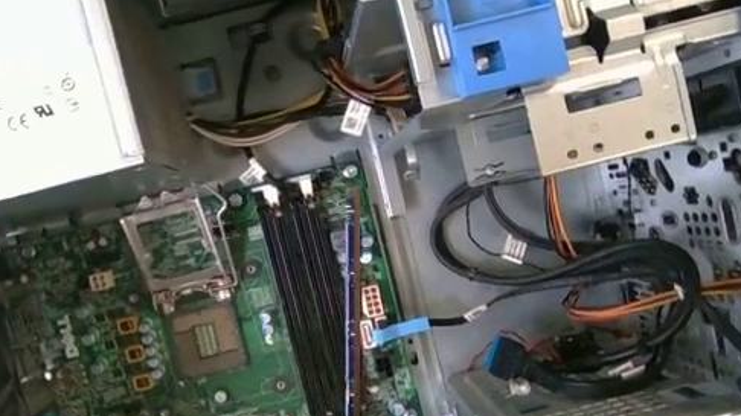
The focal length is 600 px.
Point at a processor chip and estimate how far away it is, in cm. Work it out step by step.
Location: (208, 337)
Endpoints: (176, 349), (239, 333)
Apparent size = √((239 - 176)² + (349 - 333)²) = 65 px
True size ≈ 4.0 cm
Distance = focal length · true size / apparent size = 600 · 4.0 / 65 = 36.9 cm
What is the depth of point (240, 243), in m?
0.371
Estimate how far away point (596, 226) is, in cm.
38.7
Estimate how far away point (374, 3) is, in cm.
22.8
